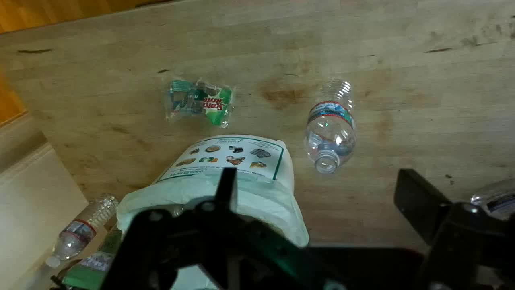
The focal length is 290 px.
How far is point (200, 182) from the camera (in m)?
0.402
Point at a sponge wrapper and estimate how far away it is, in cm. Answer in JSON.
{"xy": [201, 101], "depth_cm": 52.7}
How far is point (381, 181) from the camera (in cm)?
55.8
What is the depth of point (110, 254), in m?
0.662
